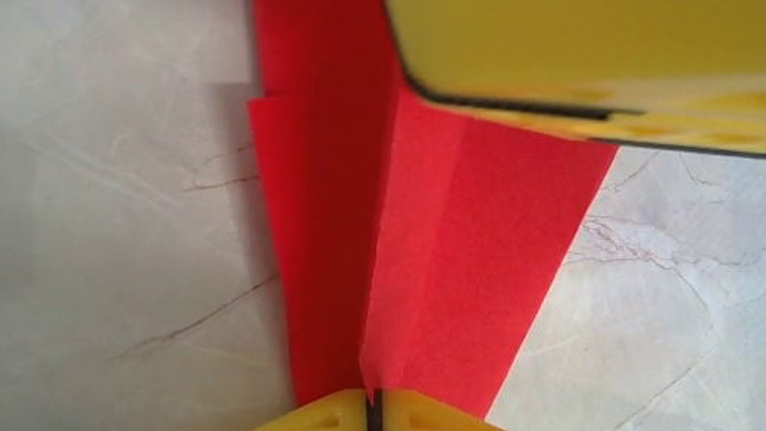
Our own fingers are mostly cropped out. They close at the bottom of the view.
Q1. How far is the red paper seen at (427, 224) displaced vertically from the end effector's aim, in the end effector frame? (in mm)
A1. 24 up

Q2. Could you tell me how far to the left or right the red paper seen at (427, 224) is from the fingers? (in mm)
A2. 9 to the right

Q3. Determine if the end effector, advanced 50 millimeters along its pointing direction, would still be short of the red paper seen at (427, 224).
A3. No

